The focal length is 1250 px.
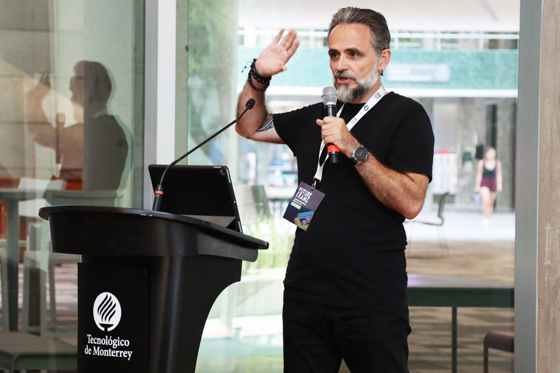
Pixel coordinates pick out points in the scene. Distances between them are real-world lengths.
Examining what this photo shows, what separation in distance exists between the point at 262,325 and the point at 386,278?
290 centimetres

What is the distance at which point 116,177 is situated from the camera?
5.77 meters

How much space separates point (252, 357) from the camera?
20.6 ft

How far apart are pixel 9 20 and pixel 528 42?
222 centimetres

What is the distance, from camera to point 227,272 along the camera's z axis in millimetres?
3053

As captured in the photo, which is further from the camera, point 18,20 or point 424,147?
point 18,20

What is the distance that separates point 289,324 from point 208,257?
0.78 metres

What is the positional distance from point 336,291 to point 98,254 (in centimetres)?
97

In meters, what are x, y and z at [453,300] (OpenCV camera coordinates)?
(0.83, 0.54, 5.95)

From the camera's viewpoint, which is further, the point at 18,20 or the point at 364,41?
the point at 18,20

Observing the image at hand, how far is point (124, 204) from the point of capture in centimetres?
580

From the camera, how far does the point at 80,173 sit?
564 cm

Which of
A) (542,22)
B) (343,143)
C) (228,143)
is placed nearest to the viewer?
(343,143)

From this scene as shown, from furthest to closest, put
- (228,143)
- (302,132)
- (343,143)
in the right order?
(228,143), (302,132), (343,143)

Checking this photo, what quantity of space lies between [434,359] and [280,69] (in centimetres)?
255

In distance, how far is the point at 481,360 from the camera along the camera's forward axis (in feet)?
18.9

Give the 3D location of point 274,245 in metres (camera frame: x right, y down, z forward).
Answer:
(-0.03, 0.29, 6.21)

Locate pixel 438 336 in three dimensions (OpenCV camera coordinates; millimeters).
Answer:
(755, 714, 5934)

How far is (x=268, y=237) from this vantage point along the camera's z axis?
6.23 m

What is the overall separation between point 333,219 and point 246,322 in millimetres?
2853

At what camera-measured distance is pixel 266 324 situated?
628 cm

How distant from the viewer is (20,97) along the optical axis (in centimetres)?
538
